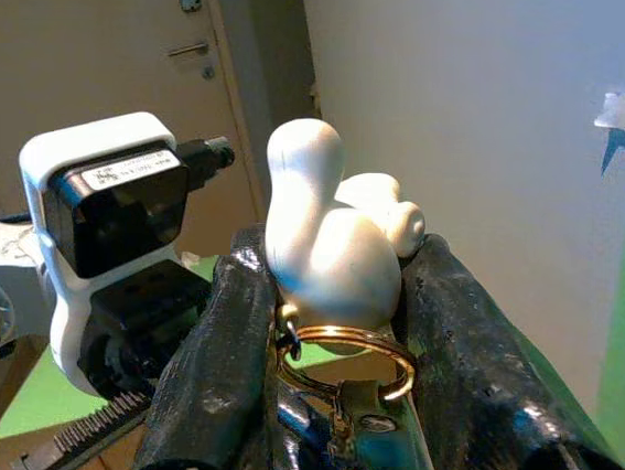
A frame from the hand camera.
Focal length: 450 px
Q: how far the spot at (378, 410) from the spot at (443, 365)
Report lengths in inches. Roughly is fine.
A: 1
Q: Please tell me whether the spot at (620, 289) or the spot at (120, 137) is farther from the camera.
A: spot at (620, 289)
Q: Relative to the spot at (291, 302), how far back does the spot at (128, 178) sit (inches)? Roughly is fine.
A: 2
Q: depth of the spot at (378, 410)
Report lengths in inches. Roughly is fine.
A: 3
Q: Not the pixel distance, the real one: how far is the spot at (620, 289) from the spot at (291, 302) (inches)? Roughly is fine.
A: 12
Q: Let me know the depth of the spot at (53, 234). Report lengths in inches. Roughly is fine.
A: 6
